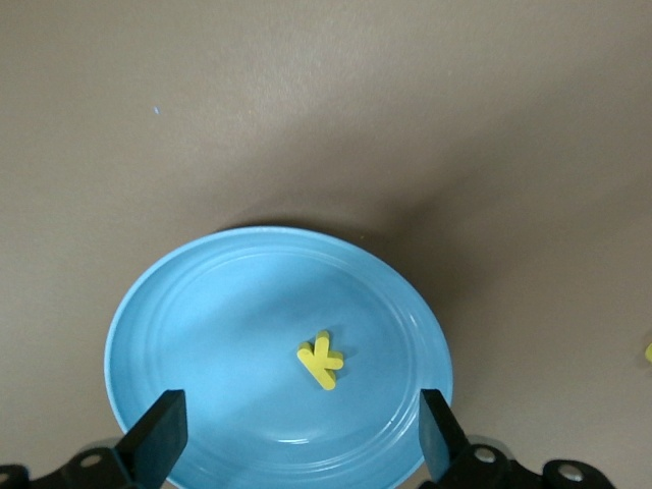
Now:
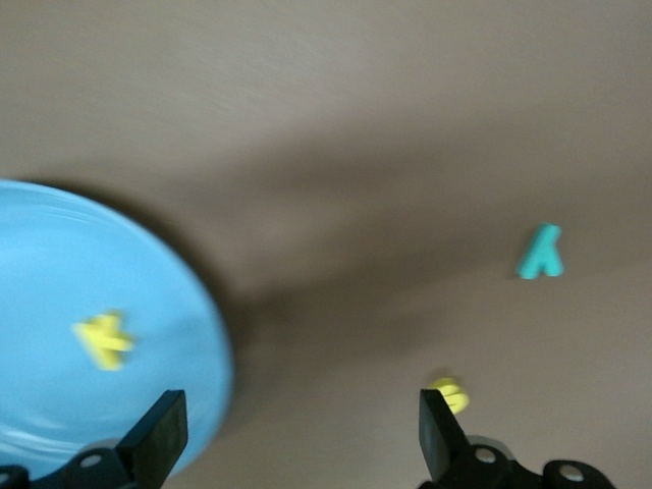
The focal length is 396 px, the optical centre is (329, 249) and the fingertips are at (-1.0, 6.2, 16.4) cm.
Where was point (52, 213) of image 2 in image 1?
[259, 246]
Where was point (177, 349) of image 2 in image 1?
[390, 357]
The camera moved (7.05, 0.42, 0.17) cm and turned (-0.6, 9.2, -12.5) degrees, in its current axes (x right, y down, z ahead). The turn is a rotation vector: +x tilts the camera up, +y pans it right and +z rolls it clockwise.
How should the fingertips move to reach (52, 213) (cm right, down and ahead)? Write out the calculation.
Same point in image 1: (259, 246)
Lens distortion: small
Without the rotation = (259, 246) rotated by (0.6, -9.2, 12.5) degrees = (194, 219)
Disparity in x = 194 - 52 = 142 px
Pixels from centre = 194 - 329 = -135 px
Depth = (focal length * move right - pixels from centre * move ahead) / disparity = (396 * 7.05 - (-135) * 0.17) / 142 = (2791.8 - (-22.95)) / 142 = 2814.75 / 142 = 19.8 cm
Right of the camera = (x - centre x) * depth / focal length = (52 - 329) * 19.8 / 396 = -13.9 cm
Down from the camera = (y - centre y) * depth / focal length = (213 - 249) * 19.8 / 396 = -1.8 cm
From the fingertips = (right, down, depth) - fingertips = (-13.9, -1.8, 19.8) - (-1.0, 6.2, 16.4) = (-12.9, -8.0, 3.4) cm
Would closing now pinch that exact spot? no
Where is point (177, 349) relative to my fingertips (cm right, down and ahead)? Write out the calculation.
Same point in image 1: (390, 357)
Lens distortion: small
Without the rotation = (390, 357) rotated by (0.6, -9.2, 12.5) degrees = (302, 355)
Disparity in x = 302 - 177 = 125 px
Pixels from centre = 302 - 329 = -27 px
Depth = (focal length * move right - pixels from centre * move ahead) / disparity = (396 * 7.05 - (-27) * 0.17) / 125 = (2791.8 - (-4.59)) / 125 = 2796.39 / 125 = 22.4 cm
Right of the camera = (x - centre x) * depth / focal length = (177 - 329) * 22.4 / 396 = -8.6 cm
Down from the camera = (y - centre y) * depth / focal length = (349 - 249) * 22.4 / 396 = 5.7 cm
From the fingertips = (right, down, depth) - fingertips = (-8.6, 5.7, 22.4) - (-1.0, 6.2, 16.4) = (-7.6, -0.5, 6.0) cm
Would closing now pinch that exact spot? no
